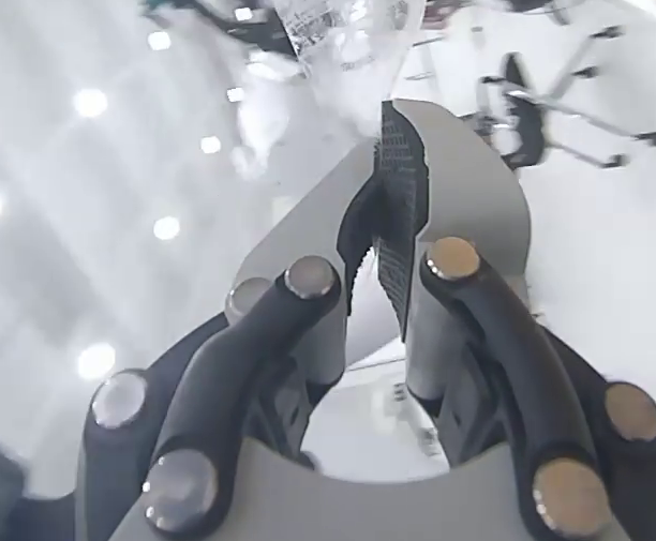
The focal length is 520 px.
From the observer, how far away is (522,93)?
1.795 m

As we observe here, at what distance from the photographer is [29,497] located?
48.0 cm

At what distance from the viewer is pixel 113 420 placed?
77 mm

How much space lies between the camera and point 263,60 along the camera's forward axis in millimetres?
411

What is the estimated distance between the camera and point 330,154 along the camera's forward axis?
17.93 inches

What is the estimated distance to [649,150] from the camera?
1825 mm

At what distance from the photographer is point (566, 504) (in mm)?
61

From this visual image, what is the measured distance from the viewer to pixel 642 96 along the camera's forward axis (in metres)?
1.736
